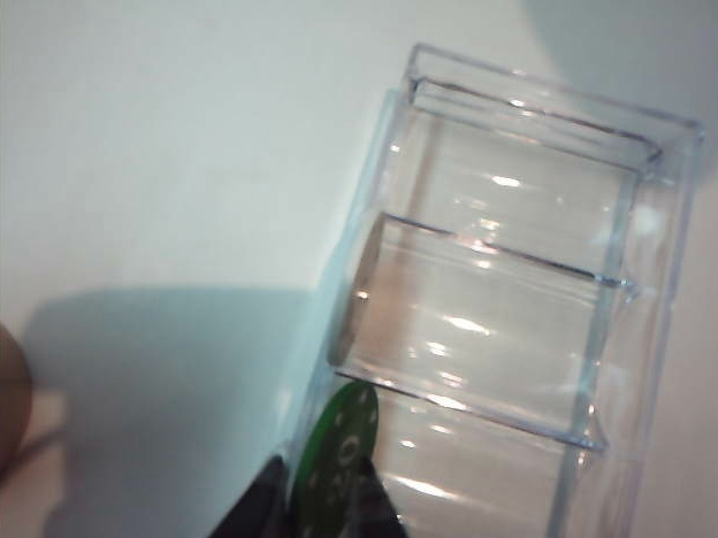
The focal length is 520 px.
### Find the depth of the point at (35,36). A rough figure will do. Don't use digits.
fifteen centimetres

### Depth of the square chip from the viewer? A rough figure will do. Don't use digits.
not in view

